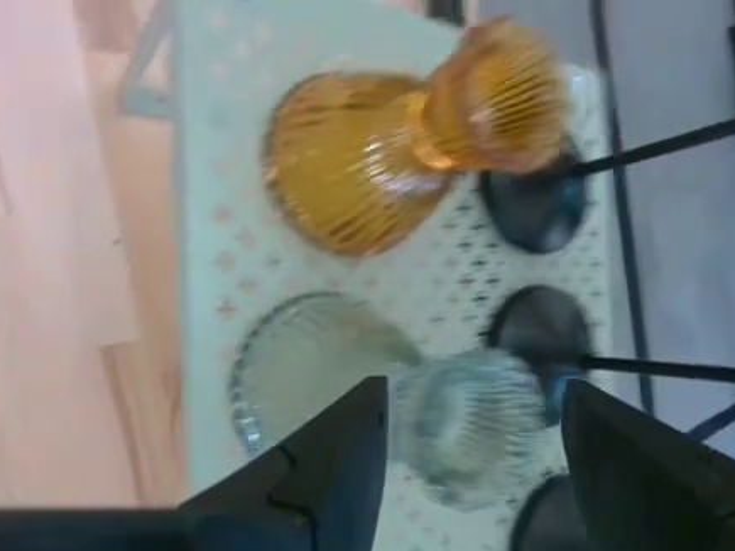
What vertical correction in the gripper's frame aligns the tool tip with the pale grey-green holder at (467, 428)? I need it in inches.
down 1.1in
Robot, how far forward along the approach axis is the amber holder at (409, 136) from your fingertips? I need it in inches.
3.2in
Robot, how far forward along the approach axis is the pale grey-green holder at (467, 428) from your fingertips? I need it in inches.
1.3in
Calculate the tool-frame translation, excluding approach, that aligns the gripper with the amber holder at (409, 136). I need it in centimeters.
left 1.6cm, up 4.6cm
